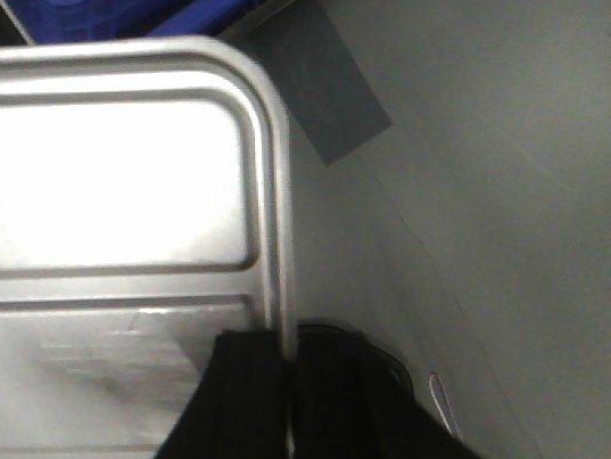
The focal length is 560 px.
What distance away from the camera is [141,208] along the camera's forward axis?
11.6 cm

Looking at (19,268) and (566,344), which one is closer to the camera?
(19,268)

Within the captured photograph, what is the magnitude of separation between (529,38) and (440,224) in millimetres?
353

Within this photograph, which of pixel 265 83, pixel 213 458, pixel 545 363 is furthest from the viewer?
pixel 545 363

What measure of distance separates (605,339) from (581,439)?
17.4 cm

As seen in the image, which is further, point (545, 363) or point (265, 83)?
point (545, 363)

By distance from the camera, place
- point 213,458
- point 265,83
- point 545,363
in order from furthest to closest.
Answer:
1. point 545,363
2. point 265,83
3. point 213,458

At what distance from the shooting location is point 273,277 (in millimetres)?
116

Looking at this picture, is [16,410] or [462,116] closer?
[16,410]

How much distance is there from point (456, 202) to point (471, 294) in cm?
16.3

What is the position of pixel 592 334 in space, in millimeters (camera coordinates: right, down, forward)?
(493, 180, 1003)

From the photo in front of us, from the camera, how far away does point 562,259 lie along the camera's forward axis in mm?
982

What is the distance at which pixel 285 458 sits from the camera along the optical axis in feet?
0.255

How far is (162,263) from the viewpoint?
0.118 metres

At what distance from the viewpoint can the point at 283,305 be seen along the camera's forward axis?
0.376ft

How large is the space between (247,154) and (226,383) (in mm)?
46

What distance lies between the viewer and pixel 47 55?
0.340ft

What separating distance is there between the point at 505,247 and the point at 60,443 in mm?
940

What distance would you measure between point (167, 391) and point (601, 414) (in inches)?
41.83

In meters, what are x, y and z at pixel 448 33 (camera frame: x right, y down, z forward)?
(0.243, -0.334, 0.969)

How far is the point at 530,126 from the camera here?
99.4 centimetres

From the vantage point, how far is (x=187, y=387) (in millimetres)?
128

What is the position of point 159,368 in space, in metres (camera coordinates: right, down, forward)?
(-0.033, 0.031, 0.125)
